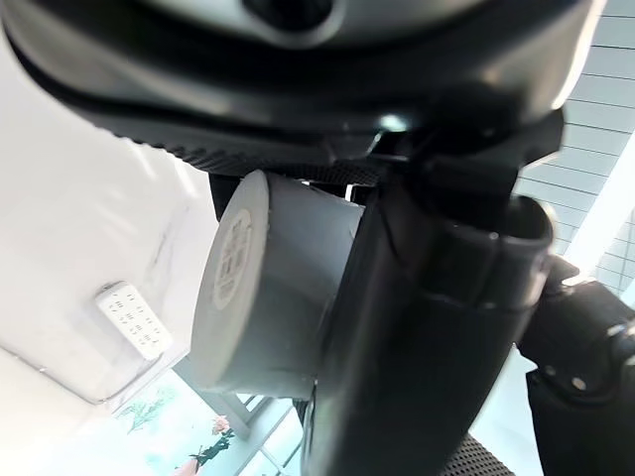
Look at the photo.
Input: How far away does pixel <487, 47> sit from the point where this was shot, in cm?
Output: 4.1 cm.
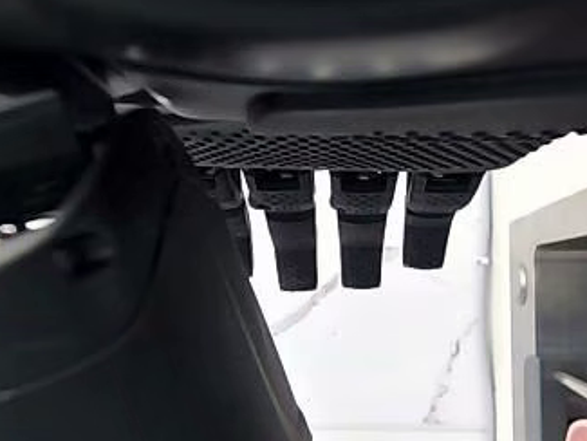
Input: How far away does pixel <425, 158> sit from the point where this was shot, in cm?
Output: 9.2 cm.
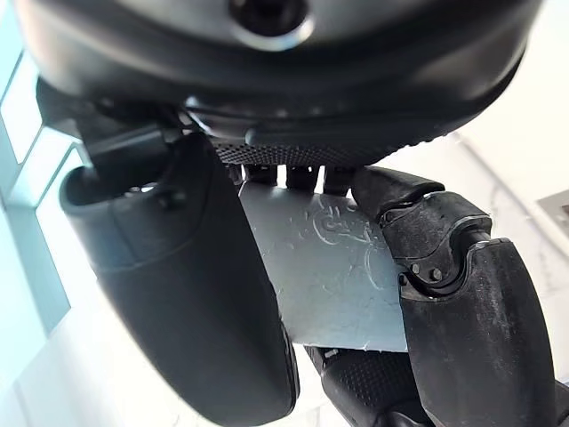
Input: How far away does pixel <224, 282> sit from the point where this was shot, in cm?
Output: 6.2 cm.
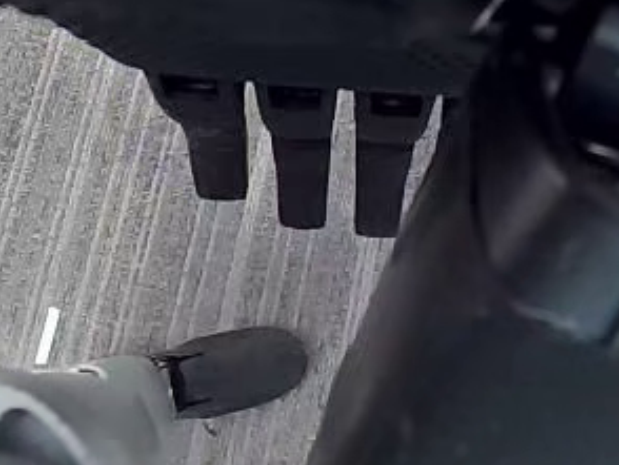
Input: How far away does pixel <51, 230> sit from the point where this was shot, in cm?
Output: 60.9 cm.
